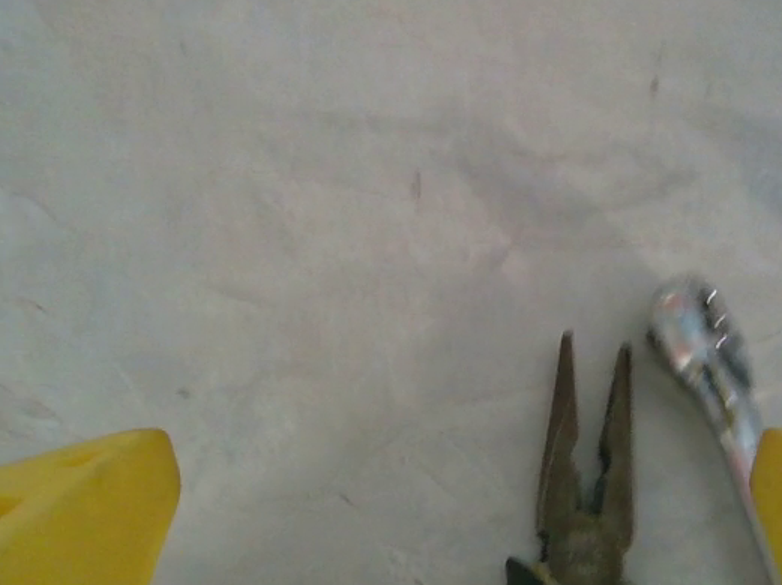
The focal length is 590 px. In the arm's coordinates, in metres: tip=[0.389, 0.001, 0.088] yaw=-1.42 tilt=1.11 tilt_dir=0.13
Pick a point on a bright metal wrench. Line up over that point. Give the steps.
Bright metal wrench: at (706, 359)
Going straight down, the gripper lands at: (452, 549)
Error right in the picture ≈ 0.069 m
Error up in the picture ≈ 0.043 m
Picture right, in the arm's axes = (cos(yaw), sin(yaw)) = (cos(-1.42), sin(-1.42)) = (0.150, -0.989)
Picture up, in the arm's axes = (-sin(yaw), cos(yaw)) = (0.989, 0.150)
Move = error right × picture right + error up × picture up = 0.069 × (0.150, -0.989) + 0.043 × (0.989, 0.150) = (0.053, -0.062) m
New position = tip + move = (0.389, 0.001) + (0.053, -0.062) = (0.442, -0.061) m
Distance to move = √(0.053² + (-0.062)²) = 0.082 m
Lined up before the move (within 0.02 m)? 0.082 ≥ 0.02, so no
